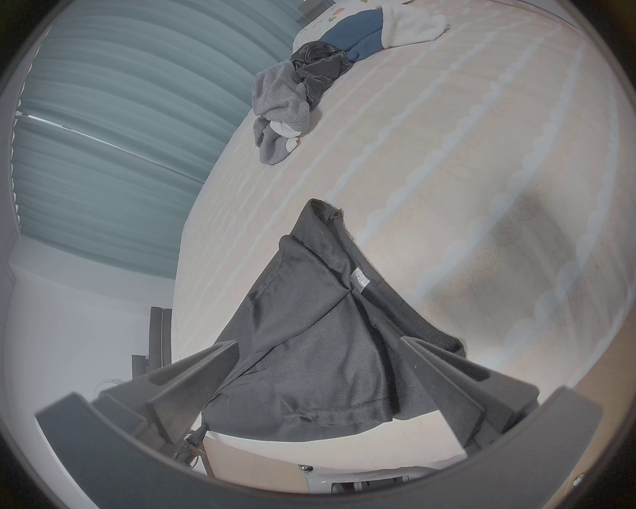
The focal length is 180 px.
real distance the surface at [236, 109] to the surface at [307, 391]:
1654 mm
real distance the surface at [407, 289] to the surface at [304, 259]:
119 mm
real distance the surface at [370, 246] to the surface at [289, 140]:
292 mm
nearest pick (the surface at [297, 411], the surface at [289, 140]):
The surface at [297, 411]
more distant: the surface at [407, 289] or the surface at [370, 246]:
The surface at [370, 246]
